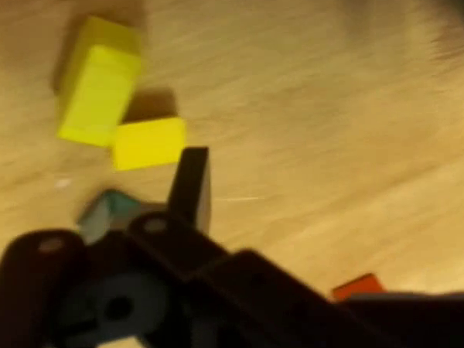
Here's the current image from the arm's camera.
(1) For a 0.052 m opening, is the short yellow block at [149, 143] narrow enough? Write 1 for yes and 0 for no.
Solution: 1
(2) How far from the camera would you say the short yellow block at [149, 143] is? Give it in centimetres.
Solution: About 22.3 cm.
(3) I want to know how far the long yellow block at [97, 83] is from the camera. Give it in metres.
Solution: Estimated at 0.198 m.
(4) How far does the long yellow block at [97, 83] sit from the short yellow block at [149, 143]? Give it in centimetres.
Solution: Approximately 3.6 cm.
